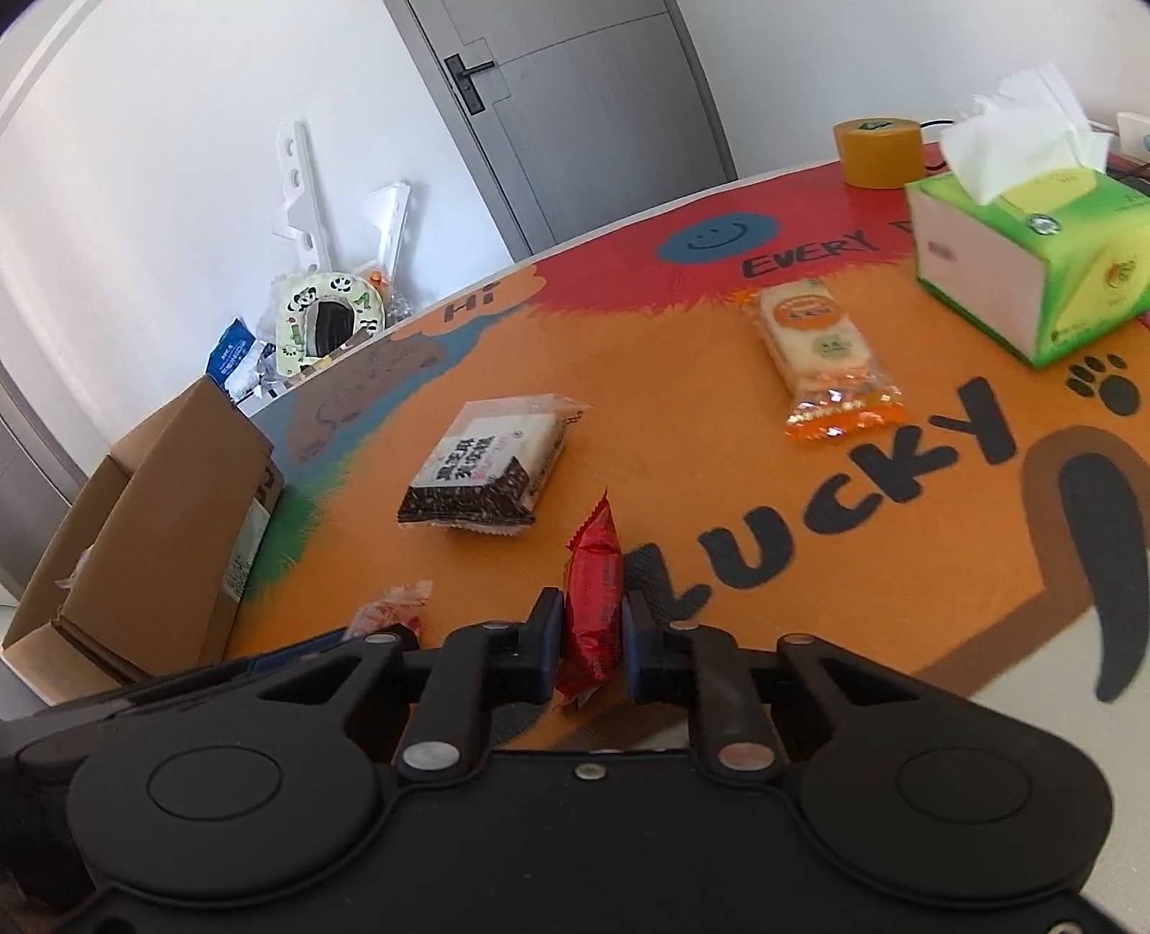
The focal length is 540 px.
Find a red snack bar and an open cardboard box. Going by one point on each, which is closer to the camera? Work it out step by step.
Red snack bar: pixel (594, 611), depth ≈ 12.9 cm
Open cardboard box: pixel (159, 518), depth ≈ 21.4 cm
Comparison: 12.9 < 21.4
Closer to the camera: red snack bar
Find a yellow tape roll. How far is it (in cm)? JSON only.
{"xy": [881, 151], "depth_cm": 32.5}
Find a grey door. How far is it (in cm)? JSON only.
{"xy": [576, 108], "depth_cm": 148.3}
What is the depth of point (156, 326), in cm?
161.9
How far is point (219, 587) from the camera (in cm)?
24.0
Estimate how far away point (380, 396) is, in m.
0.384
